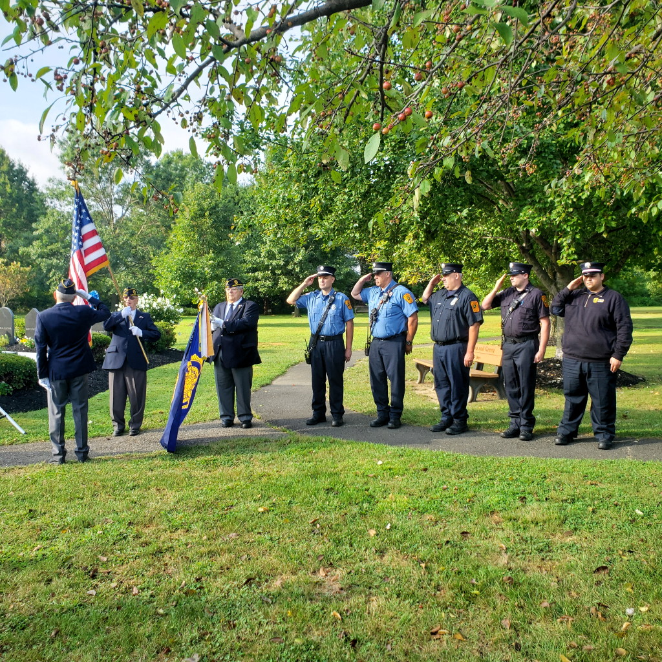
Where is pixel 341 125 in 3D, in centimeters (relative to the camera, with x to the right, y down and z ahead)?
(8, -145, 385)

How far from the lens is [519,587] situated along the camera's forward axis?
349cm

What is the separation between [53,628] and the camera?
316 centimetres

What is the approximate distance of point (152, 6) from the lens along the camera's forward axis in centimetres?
354

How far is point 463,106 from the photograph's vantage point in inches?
372

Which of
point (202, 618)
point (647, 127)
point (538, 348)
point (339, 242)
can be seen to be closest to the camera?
point (202, 618)

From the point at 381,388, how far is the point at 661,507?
13.1 ft

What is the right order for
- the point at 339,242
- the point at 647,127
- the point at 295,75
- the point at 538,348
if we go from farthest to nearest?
1. the point at 339,242
2. the point at 538,348
3. the point at 647,127
4. the point at 295,75

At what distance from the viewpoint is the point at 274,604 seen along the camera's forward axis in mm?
3379

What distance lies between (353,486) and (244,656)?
246cm

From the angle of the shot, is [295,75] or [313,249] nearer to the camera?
[295,75]

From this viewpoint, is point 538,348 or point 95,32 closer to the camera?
point 95,32

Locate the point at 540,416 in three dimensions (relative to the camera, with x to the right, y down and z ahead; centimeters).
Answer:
(339, 138, 882)

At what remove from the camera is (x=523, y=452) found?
21.5 ft

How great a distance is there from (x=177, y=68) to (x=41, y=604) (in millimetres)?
3468

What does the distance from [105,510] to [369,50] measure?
4271 mm

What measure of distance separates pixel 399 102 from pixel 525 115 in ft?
19.8

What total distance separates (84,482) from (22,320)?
69.8 feet

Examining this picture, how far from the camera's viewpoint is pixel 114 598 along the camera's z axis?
347 centimetres

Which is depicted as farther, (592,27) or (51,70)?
(592,27)

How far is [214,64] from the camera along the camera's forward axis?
3480mm

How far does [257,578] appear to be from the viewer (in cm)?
368

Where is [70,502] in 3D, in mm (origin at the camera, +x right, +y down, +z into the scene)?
(-2372, 1565, 4980)
